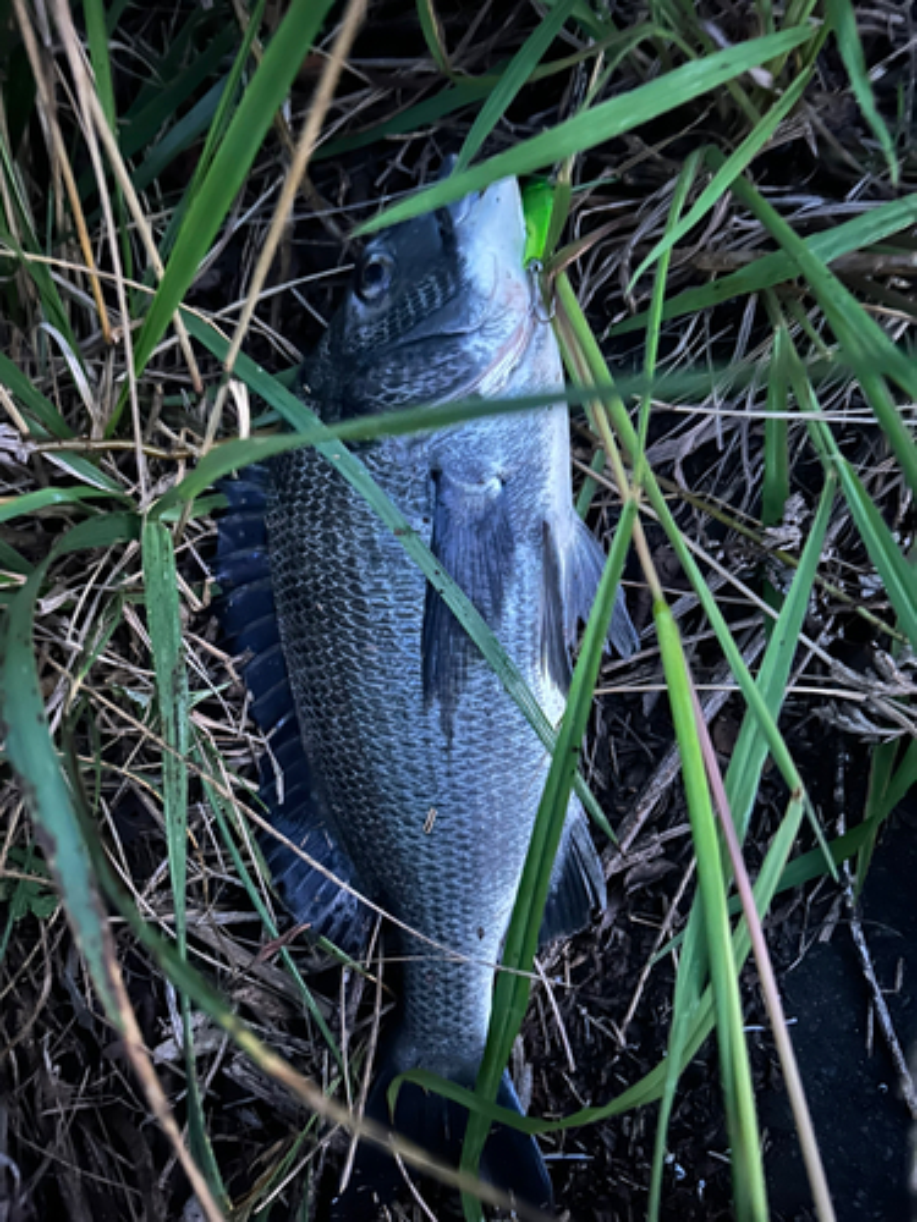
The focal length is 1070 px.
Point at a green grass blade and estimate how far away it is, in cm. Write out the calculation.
Pixel: (382, 509)
Edge pixels: (187, 314), (607, 832)
Size in pixels = sqrt((607 - 187)**2 + (832 - 314)**2) = 667 px
True size ~ 22.0 cm
Depth = focal length * true size / size in pixels = 1070 * 22.0 / 667 = 35.3 cm
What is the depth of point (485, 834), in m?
0.395
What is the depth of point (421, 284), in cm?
38.4
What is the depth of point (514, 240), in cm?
37.4
